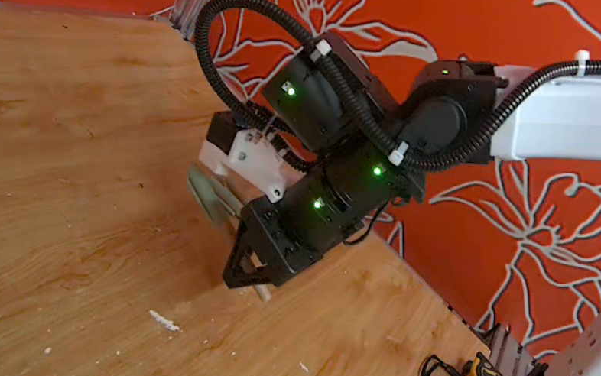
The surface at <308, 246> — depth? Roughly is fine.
The surface at <308, 246> lies at roughly 432 millimeters from the camera.
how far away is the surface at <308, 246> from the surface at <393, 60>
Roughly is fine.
The distance of the surface at <393, 60> from the surface at <308, 246> is about 452 millimeters.
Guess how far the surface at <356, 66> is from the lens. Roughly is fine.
The distance between the lens and the surface at <356, 66> is 379 millimeters.
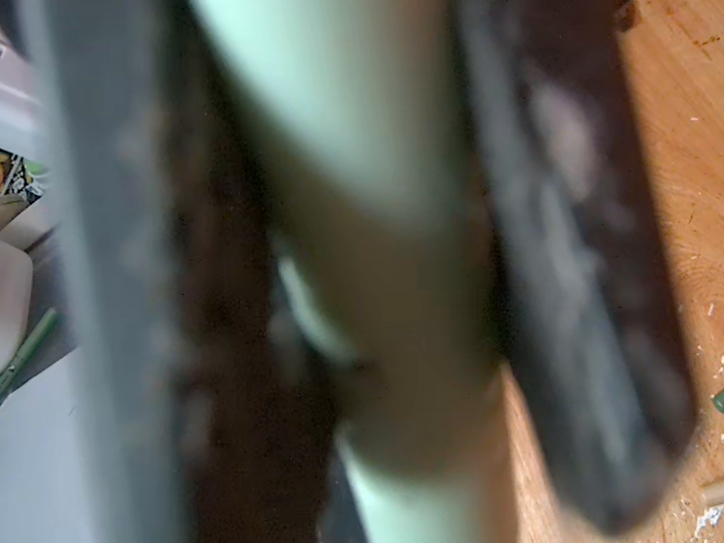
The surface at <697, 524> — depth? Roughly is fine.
The surface at <697, 524> lies at roughly 323 millimeters from the camera.
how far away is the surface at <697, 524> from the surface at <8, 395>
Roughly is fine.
The distance of the surface at <8, 395> from the surface at <697, 524> is about 682 millimeters.
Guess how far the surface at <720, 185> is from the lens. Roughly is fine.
The distance between the lens and the surface at <720, 185> is 375 millimeters.
